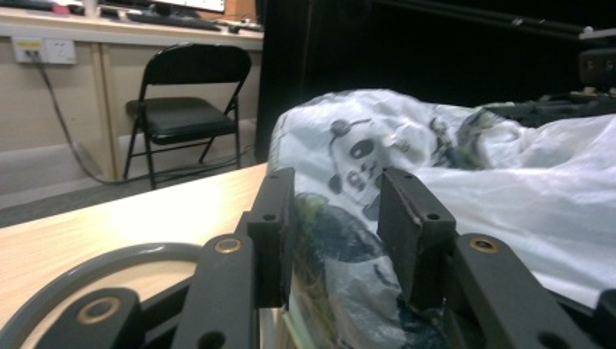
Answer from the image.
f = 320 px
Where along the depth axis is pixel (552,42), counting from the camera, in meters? Looks like 0.996 m.
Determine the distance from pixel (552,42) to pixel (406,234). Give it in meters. ~1.263 m
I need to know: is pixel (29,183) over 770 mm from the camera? Yes.
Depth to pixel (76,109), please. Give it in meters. 1.313 m or so.
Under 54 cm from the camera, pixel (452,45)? No.
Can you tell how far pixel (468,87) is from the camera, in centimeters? It's roughly 121.4 cm from the lens.
